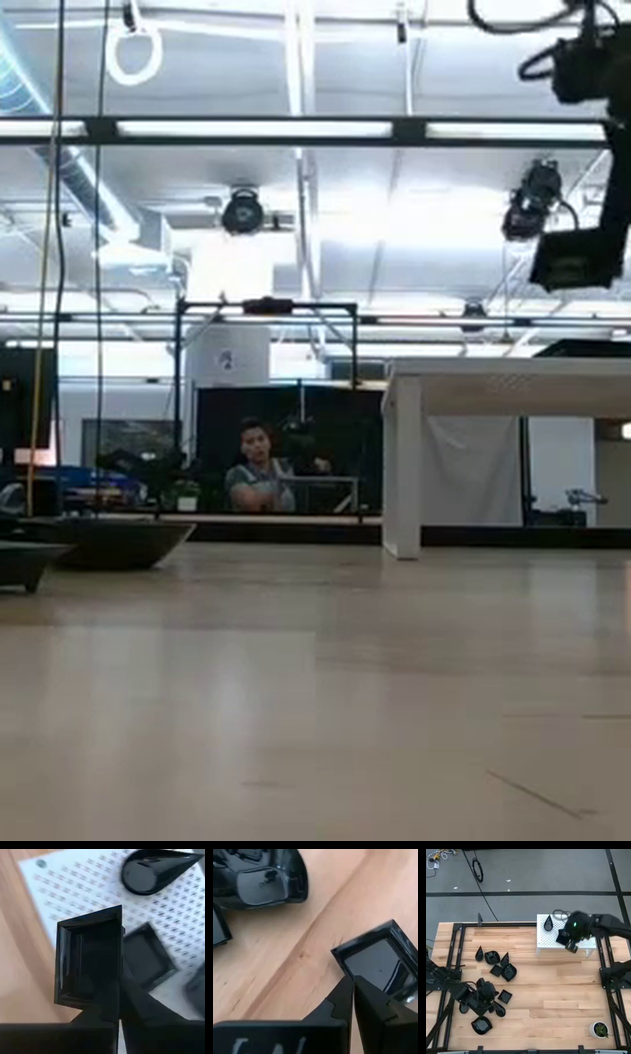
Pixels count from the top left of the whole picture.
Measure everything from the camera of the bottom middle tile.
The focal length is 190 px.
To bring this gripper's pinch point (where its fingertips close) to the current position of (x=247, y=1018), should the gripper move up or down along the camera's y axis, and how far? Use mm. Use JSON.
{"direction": "down", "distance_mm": 29}

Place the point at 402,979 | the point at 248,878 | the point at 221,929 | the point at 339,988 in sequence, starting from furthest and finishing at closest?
the point at 248,878
the point at 221,929
the point at 402,979
the point at 339,988

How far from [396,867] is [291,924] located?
133 millimetres

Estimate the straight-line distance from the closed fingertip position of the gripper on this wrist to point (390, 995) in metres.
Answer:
0.050

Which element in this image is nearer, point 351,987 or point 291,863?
point 351,987

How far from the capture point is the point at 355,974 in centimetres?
14.7

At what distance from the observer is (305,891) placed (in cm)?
15.5

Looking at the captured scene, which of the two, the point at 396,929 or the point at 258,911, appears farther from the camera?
the point at 258,911

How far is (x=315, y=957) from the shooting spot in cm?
15.8

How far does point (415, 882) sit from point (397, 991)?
0.125 meters

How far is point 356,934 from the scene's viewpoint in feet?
0.543

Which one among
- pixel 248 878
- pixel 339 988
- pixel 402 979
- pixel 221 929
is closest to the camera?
pixel 339 988

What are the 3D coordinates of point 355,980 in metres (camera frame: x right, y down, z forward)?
(0.021, 0.016, 0.096)

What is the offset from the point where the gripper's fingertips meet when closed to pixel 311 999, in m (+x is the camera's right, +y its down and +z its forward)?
(-0.025, 0.017, 0.036)

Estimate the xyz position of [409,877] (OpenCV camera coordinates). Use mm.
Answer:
(103, -82, 191)

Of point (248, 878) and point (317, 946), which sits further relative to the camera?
point (248, 878)

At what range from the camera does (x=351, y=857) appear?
0.204 metres

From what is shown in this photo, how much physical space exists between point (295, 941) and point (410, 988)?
103 millimetres

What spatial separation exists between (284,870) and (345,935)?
0.086 meters

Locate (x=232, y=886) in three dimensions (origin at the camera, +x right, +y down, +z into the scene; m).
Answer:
(-0.076, -0.061, 0.182)

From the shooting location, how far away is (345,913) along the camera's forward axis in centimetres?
17.4

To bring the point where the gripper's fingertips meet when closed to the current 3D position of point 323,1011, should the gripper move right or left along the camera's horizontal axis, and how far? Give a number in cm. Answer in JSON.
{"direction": "left", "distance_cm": 2.0}

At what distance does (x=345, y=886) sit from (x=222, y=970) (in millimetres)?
137

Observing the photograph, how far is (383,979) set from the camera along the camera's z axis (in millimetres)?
144

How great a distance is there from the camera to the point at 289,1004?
0.469 ft

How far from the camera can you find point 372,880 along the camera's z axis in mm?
190

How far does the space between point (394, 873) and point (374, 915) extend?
63mm
